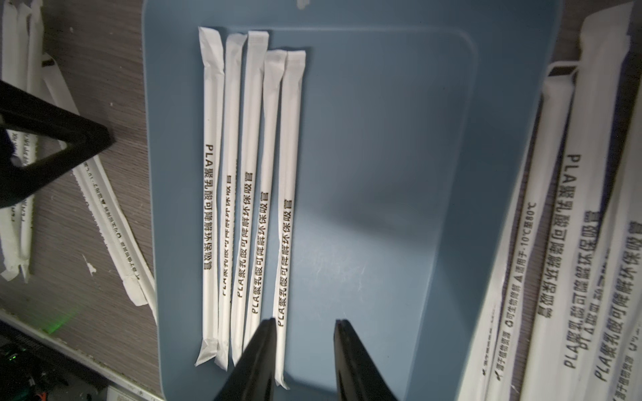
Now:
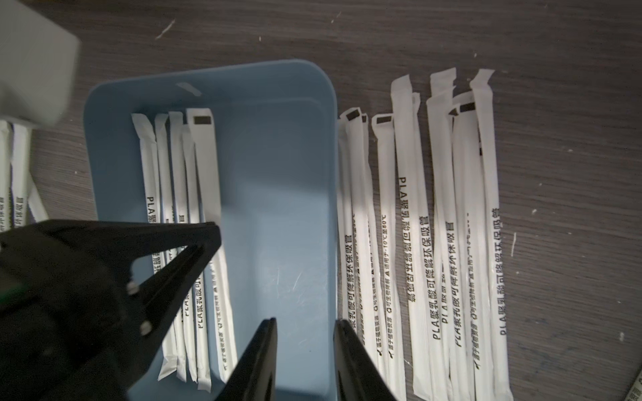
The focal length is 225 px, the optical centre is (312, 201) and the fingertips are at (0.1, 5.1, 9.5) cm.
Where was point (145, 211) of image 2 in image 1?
[201, 162]
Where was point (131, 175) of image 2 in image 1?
[191, 112]
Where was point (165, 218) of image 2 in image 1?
[225, 174]
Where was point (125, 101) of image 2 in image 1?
[195, 10]
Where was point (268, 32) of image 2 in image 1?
out of view
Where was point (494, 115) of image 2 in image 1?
out of view
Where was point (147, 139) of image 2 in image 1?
[213, 67]
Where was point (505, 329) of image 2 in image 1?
out of view
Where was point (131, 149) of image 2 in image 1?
[194, 77]
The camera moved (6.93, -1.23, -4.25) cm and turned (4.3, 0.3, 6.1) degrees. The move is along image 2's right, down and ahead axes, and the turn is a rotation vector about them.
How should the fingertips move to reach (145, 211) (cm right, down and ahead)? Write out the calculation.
Same point in image 1: (201, 162)
Lens distortion: small
Without the rotation = (201, 162) rotated by (-4.3, -0.3, -6.1) degrees = (198, 191)
Shift in x = 198 − 145 = 53 px
Pixels from centre = 198 − 312 = -114 px
Depth = (focal length × move right − pixels from centre × move ahead) / shift = (225 × 6.93 − (-114) × (-4.25)) / 53 = (1559.25 − 484.5) / 53 = 1074.75 / 53 = 20.3 cm
Right of the camera = (x − centre x) × depth / focal length = (145 − 312) × 20.3 / 225 = -15.1 cm
Down from the camera = (y − centre y) × depth / focal length = (211 − 201) × 20.3 / 225 = 0.9 cm
Offset = (right, down, depth) − fingertips = (-15.1, 0.9, 20.3) − (0.1, 5.1, 9.5) = (-15.2, -4.2, 10.8) cm
Between the fingers? no
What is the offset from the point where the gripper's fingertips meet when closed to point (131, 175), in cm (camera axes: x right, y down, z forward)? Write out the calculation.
Same point in image 1: (191, 112)
Lens distortion: small
Without the rotation = (191, 112) rotated by (-4.3, -0.3, -6.1) degrees = (185, 144)
Shift in x = 185 − 131 = 54 px
Pixels from centre = 185 − 312 = -127 px
Depth = (focal length × move right − pixels from centre × move ahead) / shift = (225 × 6.93 − (-127) × (-4.25)) / 54 = (1559.25 − 539.75) / 54 = 1019.5 / 54 = 18.9 cm
Right of the camera ≈ -15.2 cm
Down from the camera ≈ -2.0 cm
Offset = (right, down, depth) − fingertips = (-15.2, -2.0, 18.9) − (0.1, 5.1, 9.5) = (-15.3, -7.1, 9.4) cm
Between the fingers? no
